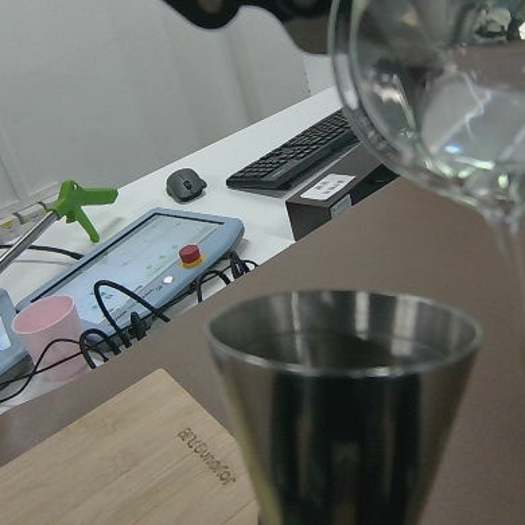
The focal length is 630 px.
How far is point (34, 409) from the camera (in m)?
0.549
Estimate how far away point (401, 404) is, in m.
0.093
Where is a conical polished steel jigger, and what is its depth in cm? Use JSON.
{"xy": [343, 382], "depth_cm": 9.0}
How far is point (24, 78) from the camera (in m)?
2.348
